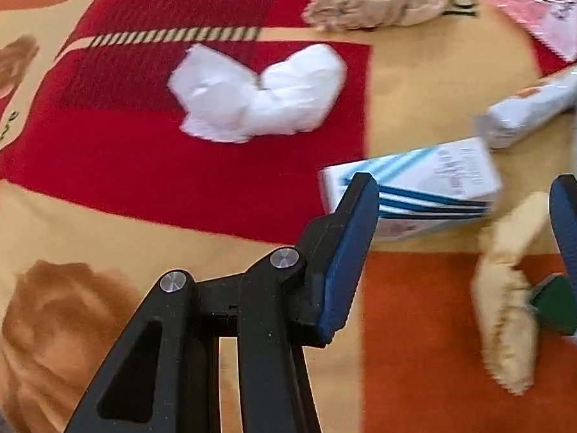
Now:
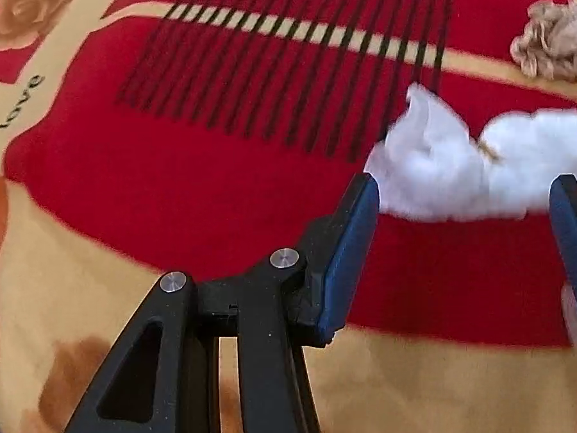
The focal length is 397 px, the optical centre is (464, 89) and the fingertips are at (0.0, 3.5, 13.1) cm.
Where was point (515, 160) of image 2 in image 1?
[275, 88]
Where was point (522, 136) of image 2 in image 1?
[284, 69]
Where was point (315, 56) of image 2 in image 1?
[176, 49]
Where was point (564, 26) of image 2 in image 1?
out of view
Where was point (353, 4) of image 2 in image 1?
[206, 10]
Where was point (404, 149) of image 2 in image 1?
[189, 89]
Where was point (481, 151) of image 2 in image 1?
[255, 85]
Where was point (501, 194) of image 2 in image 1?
[261, 111]
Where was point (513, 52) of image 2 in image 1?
[307, 16]
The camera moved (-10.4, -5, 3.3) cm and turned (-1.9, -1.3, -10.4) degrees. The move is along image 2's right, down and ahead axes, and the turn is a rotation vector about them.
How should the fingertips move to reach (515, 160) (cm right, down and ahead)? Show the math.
Match in image 1: (275, 88)
Lens distortion: too large to triangulate
Depth by eye ≈ 14.3 cm
Right of the camera = (x - centre x) × depth / focal length = (515 - 464) × 14.3 / 397 = 1.8 cm
Down from the camera = (y - centre y) × depth / focal length = (160 - 89) × 14.3 / 397 = 2.6 cm
From the fingertips = (right, down, depth) - fingertips = (1.8, 2.6, 14.3) - (0.0, 3.5, 13.1) = (1.8, -0.9, 1.2) cm
Between the fingers? maybe
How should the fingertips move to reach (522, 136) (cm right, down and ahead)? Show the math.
Match in image 1: (284, 69)
Lens distortion: too large to triangulate
Depth by eye ≈ 14.8 cm
Right of the camera = (x - centre x) × depth / focal length = (522 - 464) × 14.8 / 397 = 2.2 cm
Down from the camera = (y - centre y) × depth / focal length = (136 - 89) × 14.8 / 397 = 1.8 cm
From the fingertips = (right, down, depth) - fingertips = (2.2, 1.8, 14.8) - (0.0, 3.5, 13.1) = (2.2, -1.7, 1.7) cm
Between the fingers? no
